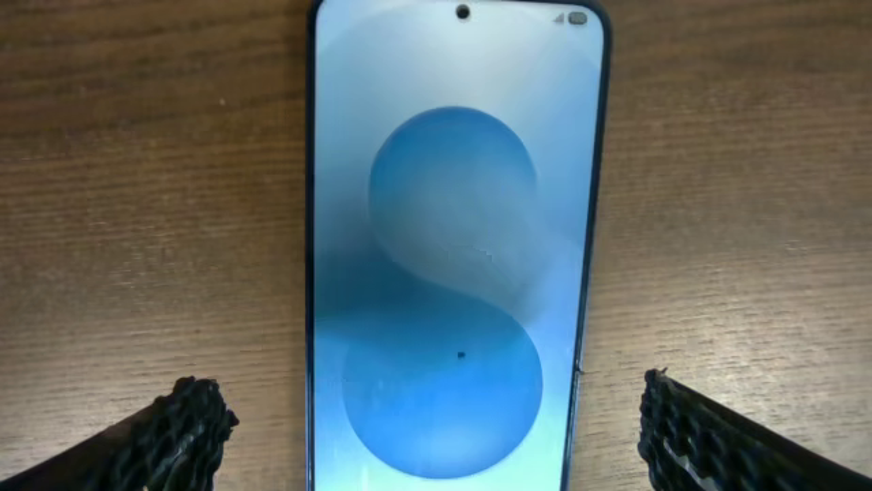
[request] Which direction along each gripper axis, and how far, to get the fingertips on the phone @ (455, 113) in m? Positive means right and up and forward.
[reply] (0.006, 0.053, 0.046)
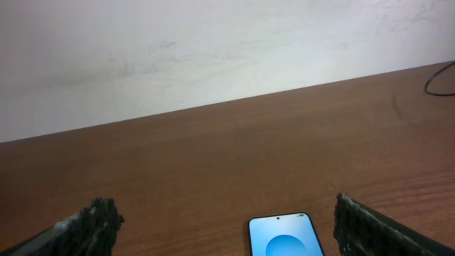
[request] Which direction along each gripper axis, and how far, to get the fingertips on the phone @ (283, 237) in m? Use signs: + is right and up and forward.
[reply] (0.063, -0.152, 0.108)
